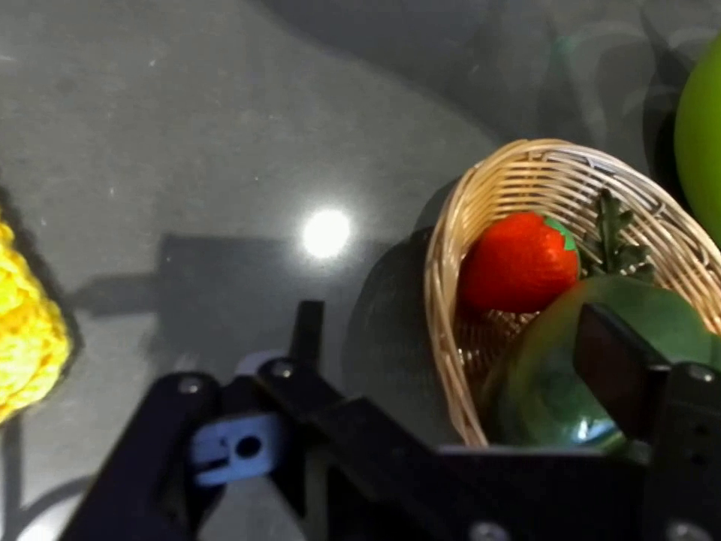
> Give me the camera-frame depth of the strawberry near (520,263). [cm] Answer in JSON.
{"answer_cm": 22.9}
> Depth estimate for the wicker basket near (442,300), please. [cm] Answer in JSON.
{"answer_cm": 19.9}
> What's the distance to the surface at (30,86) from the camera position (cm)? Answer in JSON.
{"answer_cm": 22.9}
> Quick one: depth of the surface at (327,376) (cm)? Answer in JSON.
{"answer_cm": 23.7}
